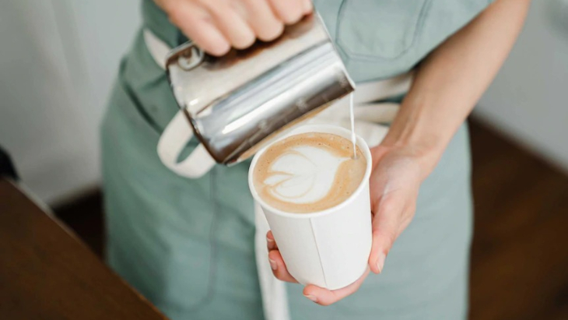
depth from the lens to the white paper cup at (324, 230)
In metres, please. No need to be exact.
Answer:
0.58 m
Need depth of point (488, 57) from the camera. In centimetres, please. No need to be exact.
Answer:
72 cm
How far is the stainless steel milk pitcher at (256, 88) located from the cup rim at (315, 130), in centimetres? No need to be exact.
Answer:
7 cm
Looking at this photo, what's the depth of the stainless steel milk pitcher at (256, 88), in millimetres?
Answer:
579 mm
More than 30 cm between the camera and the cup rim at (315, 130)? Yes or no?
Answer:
yes
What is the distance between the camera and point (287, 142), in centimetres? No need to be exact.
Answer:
63 cm
